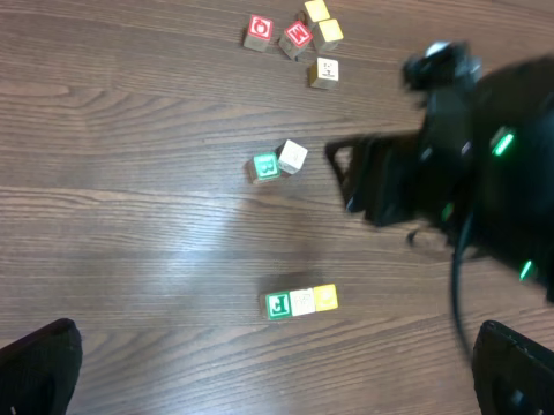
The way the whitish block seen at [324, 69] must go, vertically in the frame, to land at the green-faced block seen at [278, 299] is down.
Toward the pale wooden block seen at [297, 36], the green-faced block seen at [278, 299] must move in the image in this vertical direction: up.
